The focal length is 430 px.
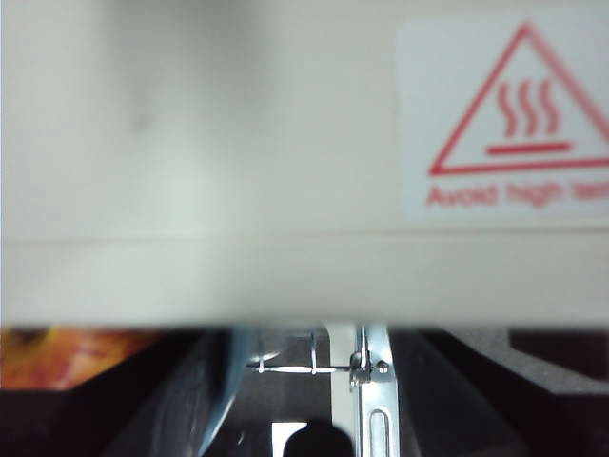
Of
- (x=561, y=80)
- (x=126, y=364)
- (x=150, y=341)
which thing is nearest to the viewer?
(x=561, y=80)

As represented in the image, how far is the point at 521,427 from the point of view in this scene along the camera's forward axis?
67mm

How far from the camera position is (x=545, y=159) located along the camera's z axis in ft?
0.170

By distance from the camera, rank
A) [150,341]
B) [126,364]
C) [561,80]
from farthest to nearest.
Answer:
[150,341] > [126,364] > [561,80]

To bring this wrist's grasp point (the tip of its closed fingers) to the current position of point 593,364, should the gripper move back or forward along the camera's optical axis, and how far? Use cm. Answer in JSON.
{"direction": "forward", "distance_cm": 10.2}

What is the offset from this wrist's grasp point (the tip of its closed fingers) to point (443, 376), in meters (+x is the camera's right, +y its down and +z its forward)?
(0.028, 0.006, -0.041)

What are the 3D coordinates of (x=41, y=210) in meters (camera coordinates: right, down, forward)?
(-0.038, -0.002, 0.061)

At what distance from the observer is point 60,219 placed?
61 millimetres

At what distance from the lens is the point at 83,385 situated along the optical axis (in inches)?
3.08

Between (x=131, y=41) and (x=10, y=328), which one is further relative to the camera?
(x=10, y=328)

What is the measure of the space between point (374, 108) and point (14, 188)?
0.169 feet

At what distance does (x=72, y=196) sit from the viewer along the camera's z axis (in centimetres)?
6.0

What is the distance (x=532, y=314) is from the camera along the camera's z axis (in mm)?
54

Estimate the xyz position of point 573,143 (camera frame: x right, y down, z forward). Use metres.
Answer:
(0.031, -0.010, 0.051)

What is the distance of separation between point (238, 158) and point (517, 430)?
60 mm

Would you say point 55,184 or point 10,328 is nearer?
point 55,184

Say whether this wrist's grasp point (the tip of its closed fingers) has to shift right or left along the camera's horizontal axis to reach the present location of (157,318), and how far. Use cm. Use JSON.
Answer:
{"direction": "left", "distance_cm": 2.2}

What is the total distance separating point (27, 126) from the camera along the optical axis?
2.38 inches

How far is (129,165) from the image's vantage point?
2.32 inches

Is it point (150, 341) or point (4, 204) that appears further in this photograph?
point (150, 341)

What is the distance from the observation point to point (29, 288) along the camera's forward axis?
62mm

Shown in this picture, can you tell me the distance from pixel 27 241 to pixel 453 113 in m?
0.061

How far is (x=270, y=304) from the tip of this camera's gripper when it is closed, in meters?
0.077

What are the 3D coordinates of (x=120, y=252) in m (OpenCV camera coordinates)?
(-0.027, 0.004, 0.060)

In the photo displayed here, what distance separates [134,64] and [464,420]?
0.085 m

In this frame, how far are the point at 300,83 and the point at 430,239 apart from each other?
0.026m
